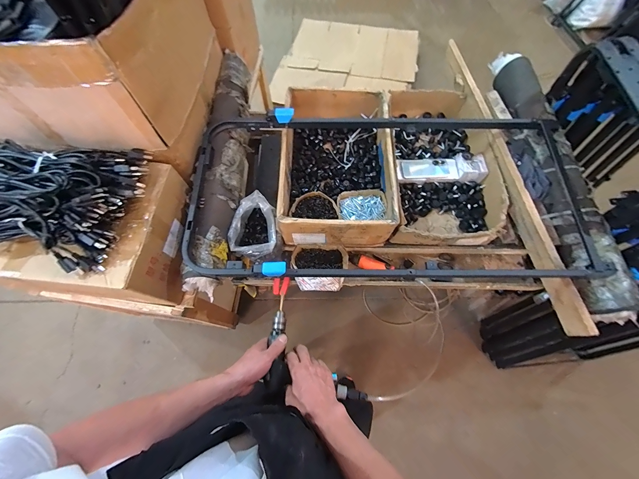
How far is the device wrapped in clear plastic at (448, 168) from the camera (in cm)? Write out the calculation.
Opposite edges: (397, 171), (488, 168)
Real size ≈ 31.6 cm
Apparent size = √((488 - 397)² + (171 - 168)²) = 91 px
Focal length ≈ 270 px
Depth = focal length × real size / apparent size = 270 × 31.6 / 91 = 93.8 cm
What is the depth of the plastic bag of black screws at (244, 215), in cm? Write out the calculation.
Opposite edges: (254, 190), (254, 260)
Real size ≈ 21.7 cm
Apparent size = 260 - 190 = 70 px
Depth = focal length × real size / apparent size = 270 × 21.7 / 70 = 83.7 cm
